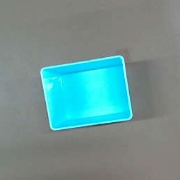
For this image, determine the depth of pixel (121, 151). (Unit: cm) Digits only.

52.5

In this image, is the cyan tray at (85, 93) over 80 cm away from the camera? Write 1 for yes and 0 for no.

0

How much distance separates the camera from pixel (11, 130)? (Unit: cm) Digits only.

57.5

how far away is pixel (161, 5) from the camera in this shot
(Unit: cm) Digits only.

50.7

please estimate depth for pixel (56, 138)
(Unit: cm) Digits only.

55.4

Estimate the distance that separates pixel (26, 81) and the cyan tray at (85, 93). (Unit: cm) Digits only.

12.0

